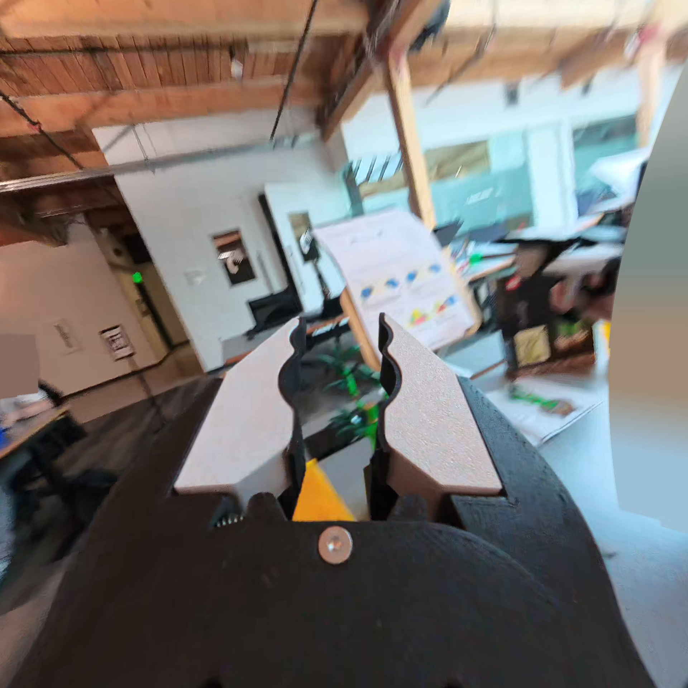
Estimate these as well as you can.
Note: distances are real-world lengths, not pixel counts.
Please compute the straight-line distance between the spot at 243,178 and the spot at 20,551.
about 4.489 m
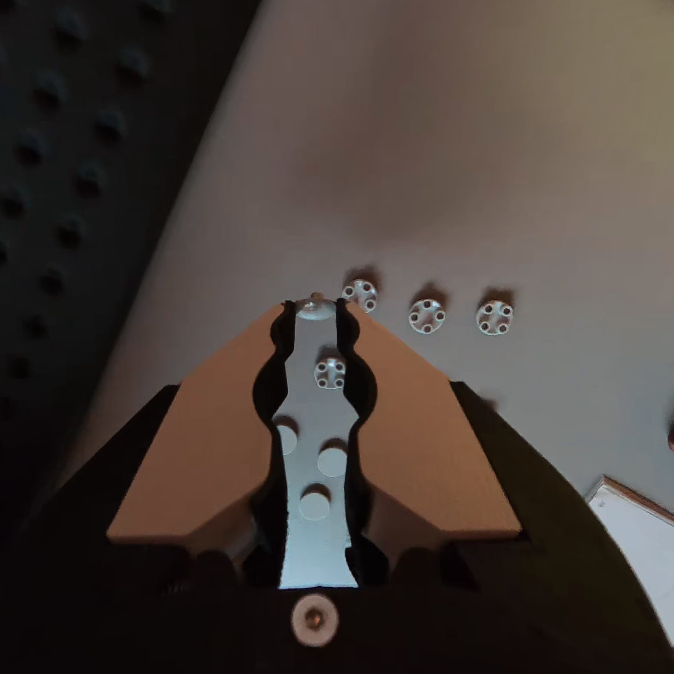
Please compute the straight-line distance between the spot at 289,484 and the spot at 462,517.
about 0.152 m
